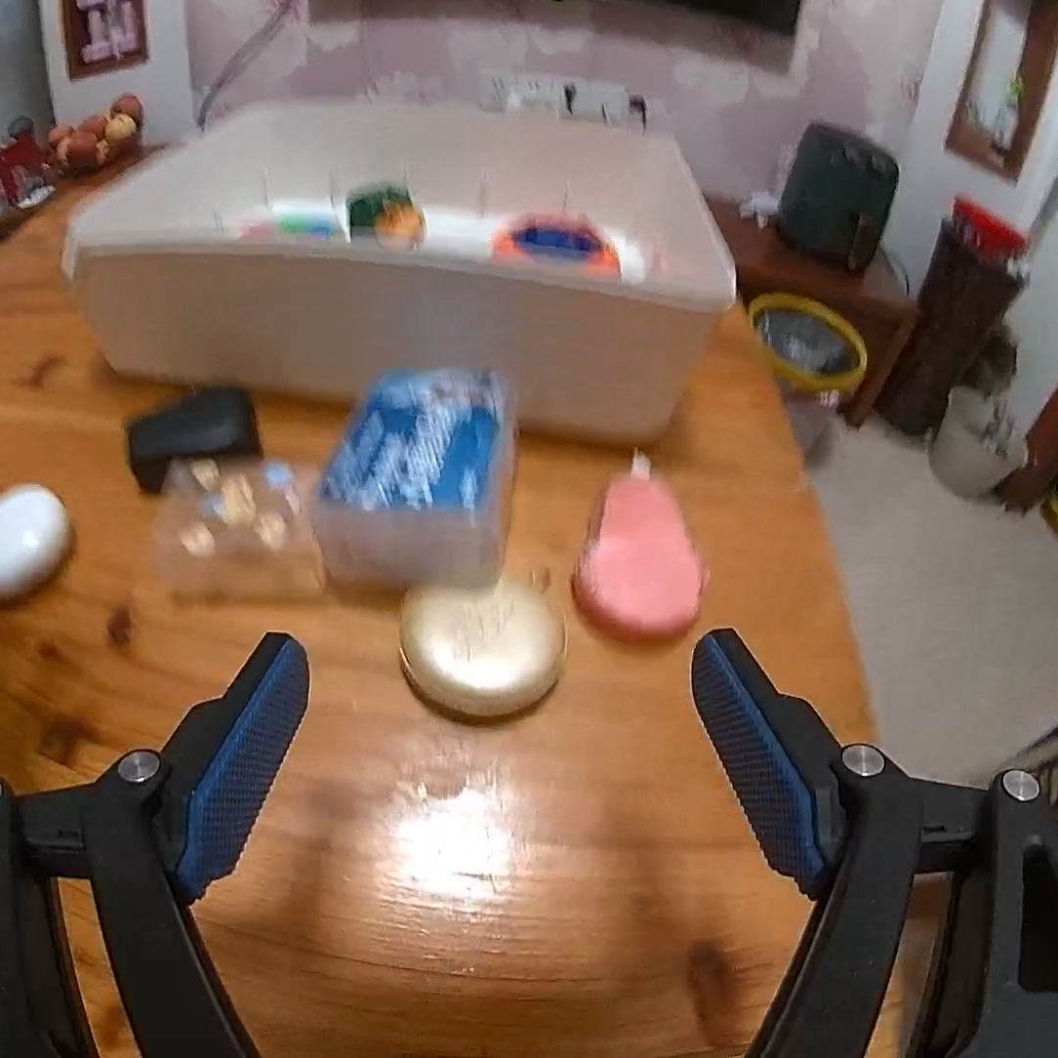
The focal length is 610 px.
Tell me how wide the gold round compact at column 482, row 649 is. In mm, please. Close to 51 mm.
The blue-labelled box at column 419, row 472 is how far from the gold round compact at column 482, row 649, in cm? That's roughly 5.6 cm.
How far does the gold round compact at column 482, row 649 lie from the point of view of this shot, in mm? About 174 mm from the camera.
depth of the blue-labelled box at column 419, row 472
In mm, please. About 181 mm.
